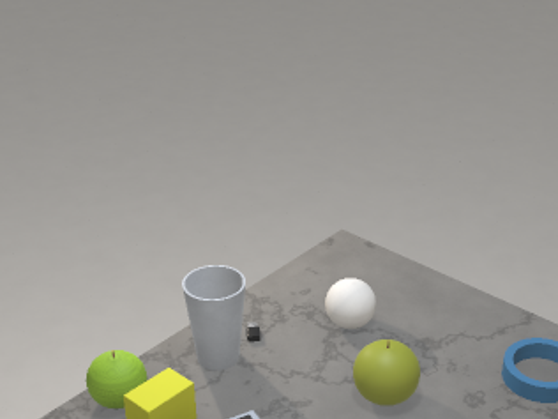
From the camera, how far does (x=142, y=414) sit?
1.137 m

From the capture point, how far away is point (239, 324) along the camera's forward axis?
1249mm

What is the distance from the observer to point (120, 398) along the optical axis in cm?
118.1

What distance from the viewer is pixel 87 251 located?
8.890 ft

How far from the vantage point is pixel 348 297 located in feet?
4.272

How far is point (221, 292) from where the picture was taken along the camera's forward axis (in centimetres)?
128.1

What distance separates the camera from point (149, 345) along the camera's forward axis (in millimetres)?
2362
